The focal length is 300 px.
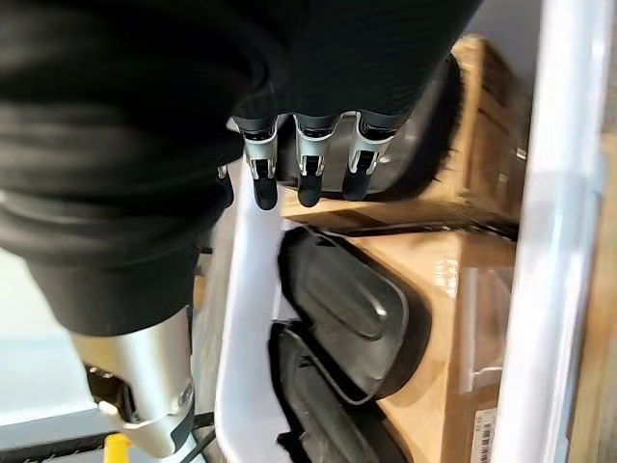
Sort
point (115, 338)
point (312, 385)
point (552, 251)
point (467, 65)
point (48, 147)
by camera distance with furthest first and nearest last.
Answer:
1. point (312, 385)
2. point (467, 65)
3. point (552, 251)
4. point (115, 338)
5. point (48, 147)

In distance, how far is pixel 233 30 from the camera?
4.8 centimetres

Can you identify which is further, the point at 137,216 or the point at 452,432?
the point at 452,432

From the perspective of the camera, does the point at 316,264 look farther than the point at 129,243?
Yes

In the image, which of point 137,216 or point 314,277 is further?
point 314,277

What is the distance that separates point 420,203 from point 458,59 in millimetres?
118

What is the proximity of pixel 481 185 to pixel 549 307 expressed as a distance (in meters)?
0.138

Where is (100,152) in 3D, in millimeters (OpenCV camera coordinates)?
(-30, -14, 47)

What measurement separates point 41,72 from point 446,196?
0.273 m

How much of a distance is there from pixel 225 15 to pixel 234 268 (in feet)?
1.402

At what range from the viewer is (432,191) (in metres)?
0.264

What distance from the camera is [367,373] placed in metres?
0.295

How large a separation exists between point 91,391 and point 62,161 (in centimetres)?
5.9

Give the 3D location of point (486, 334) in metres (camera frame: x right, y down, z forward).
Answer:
(0.184, 0.084, 0.292)

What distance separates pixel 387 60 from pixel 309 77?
0.057 ft

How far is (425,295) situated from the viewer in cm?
29.7

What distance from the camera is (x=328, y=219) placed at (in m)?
0.410

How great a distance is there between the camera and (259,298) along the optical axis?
463 millimetres

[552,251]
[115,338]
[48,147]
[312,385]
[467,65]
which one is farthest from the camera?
[312,385]

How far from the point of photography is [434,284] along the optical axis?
0.292 m

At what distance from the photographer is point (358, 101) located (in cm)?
8.2

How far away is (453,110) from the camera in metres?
0.246

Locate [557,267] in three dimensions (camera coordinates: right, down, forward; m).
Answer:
(0.139, 0.011, 0.160)
